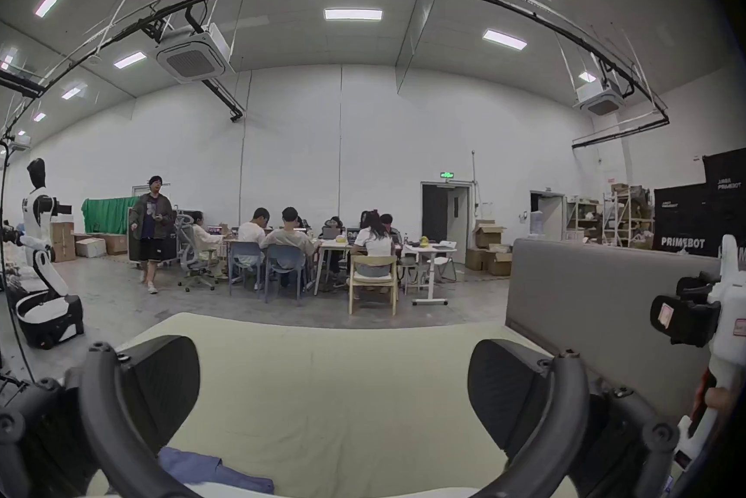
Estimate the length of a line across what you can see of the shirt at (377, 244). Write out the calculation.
True size ≈ 43.5 cm
Edges: (356, 237), (391, 250)
Size in the image = √((391 − 356)² + (250 − 237)²) = 37 px
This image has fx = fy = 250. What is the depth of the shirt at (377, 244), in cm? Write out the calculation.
Distance from the camera = focal length × true size / size in the image = 250 × 43.5 / 37 = 293.9 cm
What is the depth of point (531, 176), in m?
6.002
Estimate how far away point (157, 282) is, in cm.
347.4
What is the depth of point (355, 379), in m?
0.805
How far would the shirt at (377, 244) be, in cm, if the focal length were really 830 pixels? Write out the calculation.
Distance from the camera = focal length × true size / size in the image = 830 × 43.5 / 37 = 975.8 cm
